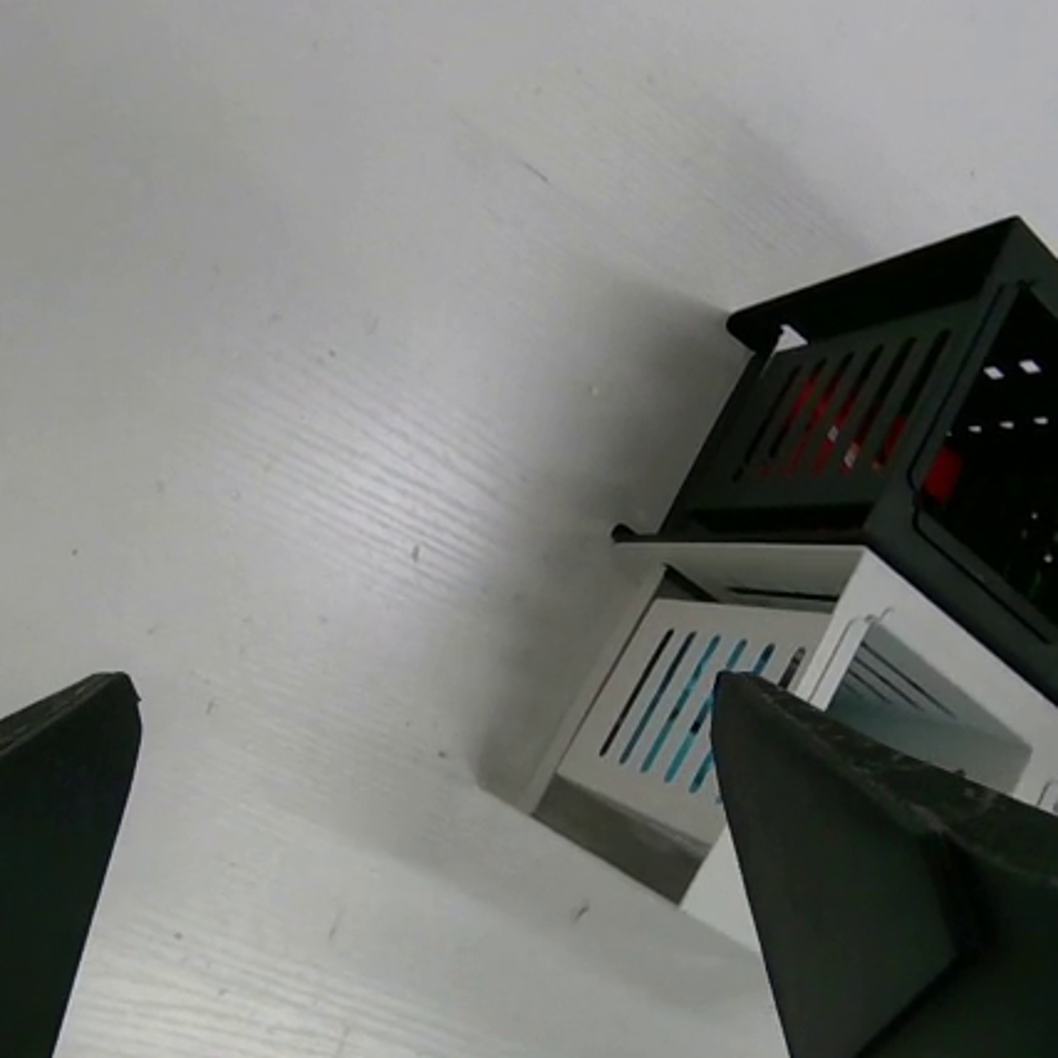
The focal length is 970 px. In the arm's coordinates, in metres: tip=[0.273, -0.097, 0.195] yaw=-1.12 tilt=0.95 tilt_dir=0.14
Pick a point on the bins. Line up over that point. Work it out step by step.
Bins: pixel (945, 427)
Where the gripper would land: (223, 640)
Gap right in the picture: about 0.171 m
Gap up in the picture: about 0.059 m
Picture right, in the arm's axes = (cos(yaw), sin(yaw)) = (cos(-1.12), sin(-1.12)) = (0.436, -0.900)
Picture up, in the arm's axes = (-sin(yaw), cos(yaw)) = (0.900, 0.436)
Move = gap right * picture right + gap up * picture up = 0.171 * (0.436, -0.900) + 0.059 * (0.900, 0.436) = (0.128, -0.128) m
Goal = tip + move = (0.273, -0.097) + (0.128, -0.128) = (0.401, -0.225) m
Length of the move = sqrt(0.128^2 + (-0.128)^2) = 0.181 m
Lined up already (within 0.02 m)? 0.181 >= 0.02, so no
